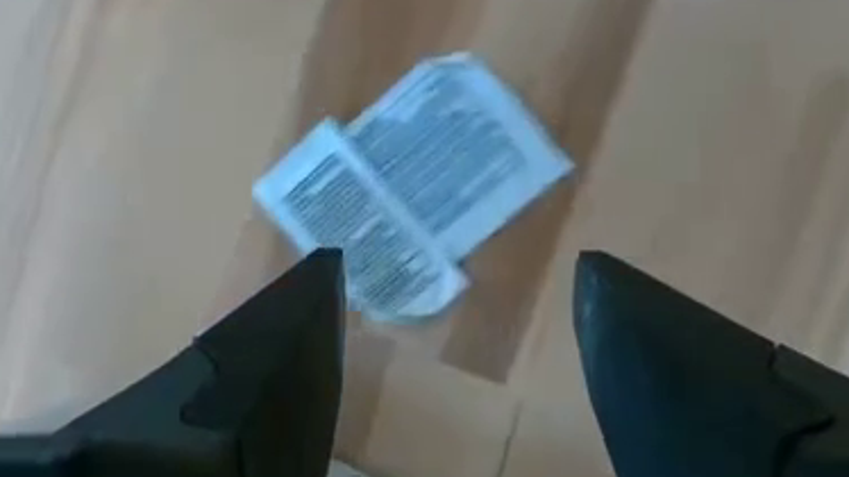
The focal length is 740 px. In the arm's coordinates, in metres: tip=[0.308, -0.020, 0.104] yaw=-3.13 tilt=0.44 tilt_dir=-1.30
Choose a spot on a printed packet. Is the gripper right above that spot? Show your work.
Printed packet: pixel (416, 185)
Spot straight below the gripper: (481, 257)
Error right in the picture ≈ -0.019 m
Error up in the picture ≈ 0.021 m
Picture right, in the arm's axes = (cos(yaw), sin(yaw)) = (cos(-3.13), sin(-3.13)) = (-1.000, -0.012)
Picture up, in the arm's axes = (-sin(yaw), cos(yaw)) = (0.012, -1.000)
Move = error right × picture right + error up × picture up = -0.019 × (-1.000, -0.012) + 0.021 × (0.012, -1.000) = (0.019, -0.021) m
New position = tip + move = (0.308, -0.020) + (0.019, -0.021) = (0.327, -0.041) m
Length of the move = √(0.019² + (-0.021)²) = 0.028 m
Lined up (within 0.02 m)? 0.028 ≥ 0.02, so no
